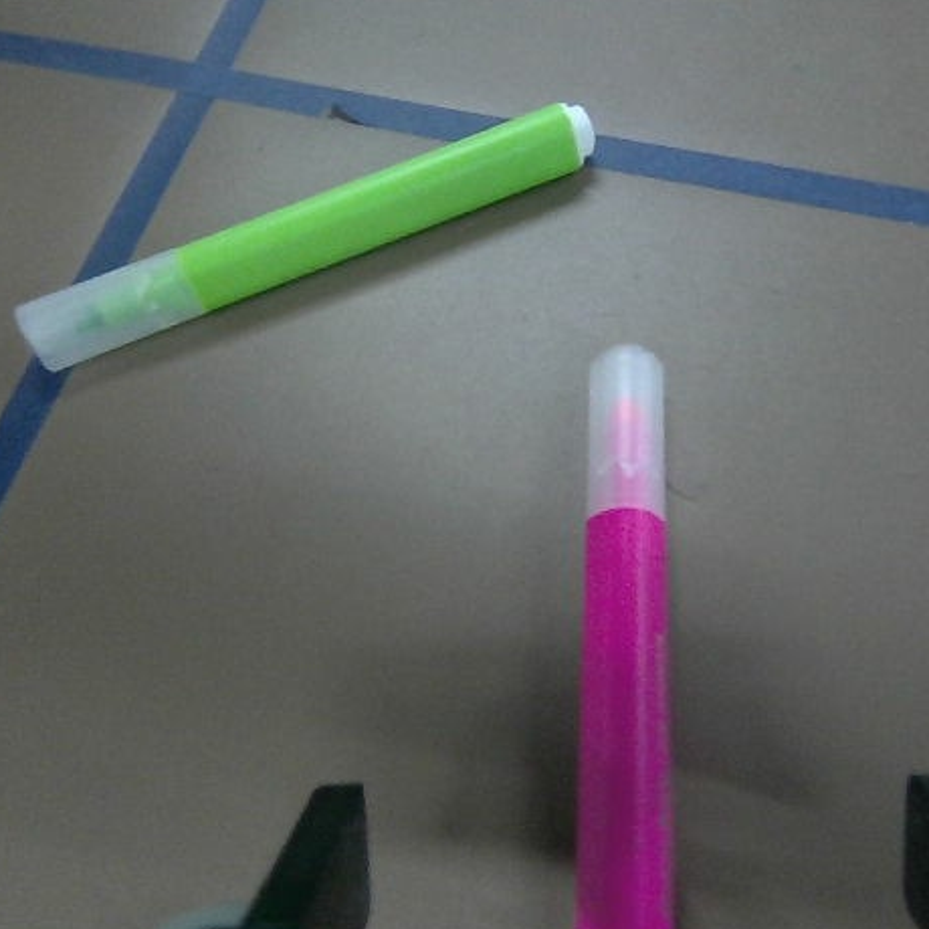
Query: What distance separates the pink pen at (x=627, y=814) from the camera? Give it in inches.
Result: 6.2
